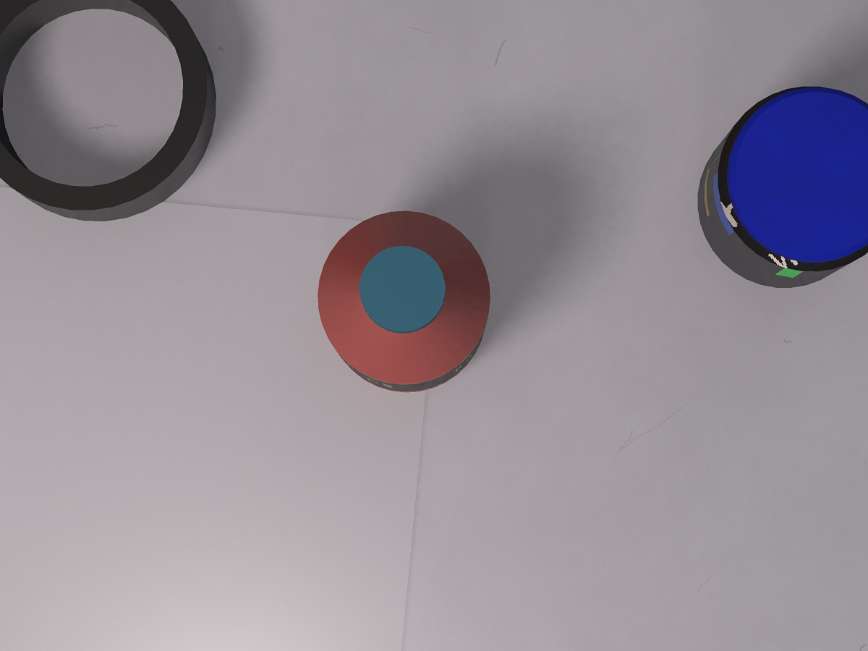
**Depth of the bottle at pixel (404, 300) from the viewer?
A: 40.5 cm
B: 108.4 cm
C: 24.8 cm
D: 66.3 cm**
B

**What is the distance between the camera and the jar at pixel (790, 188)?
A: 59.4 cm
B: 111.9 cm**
B

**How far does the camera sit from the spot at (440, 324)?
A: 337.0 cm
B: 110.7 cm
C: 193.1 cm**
B

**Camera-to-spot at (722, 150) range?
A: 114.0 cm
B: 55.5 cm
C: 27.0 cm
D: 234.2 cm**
A

